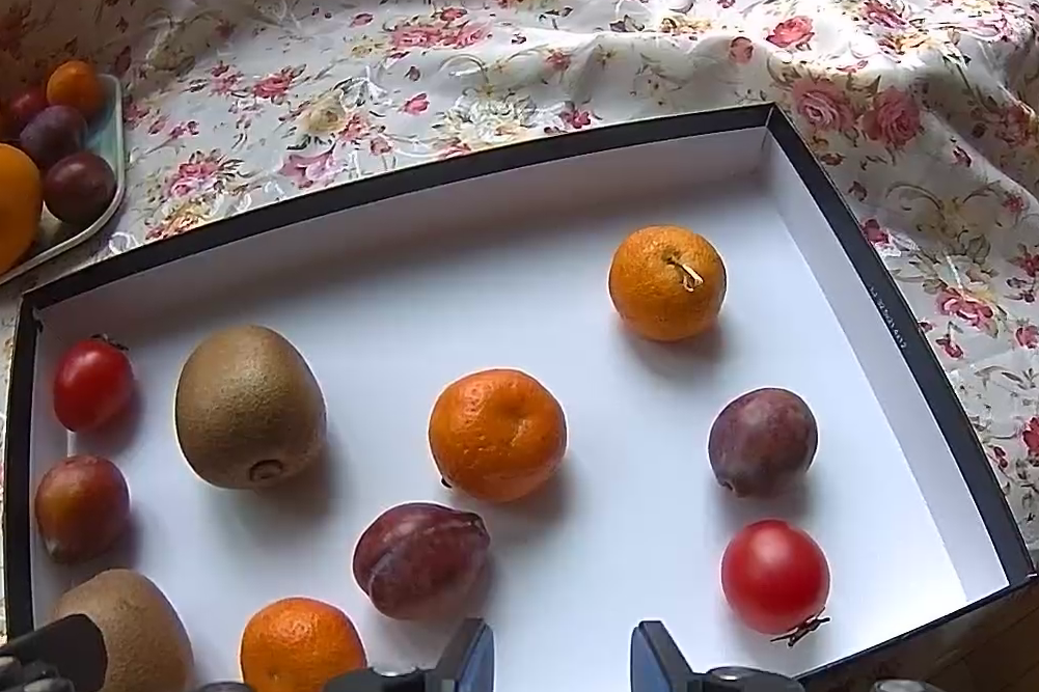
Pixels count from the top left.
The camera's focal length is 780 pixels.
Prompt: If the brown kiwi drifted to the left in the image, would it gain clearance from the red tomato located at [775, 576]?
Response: yes

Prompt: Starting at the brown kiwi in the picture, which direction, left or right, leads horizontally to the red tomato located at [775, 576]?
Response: right

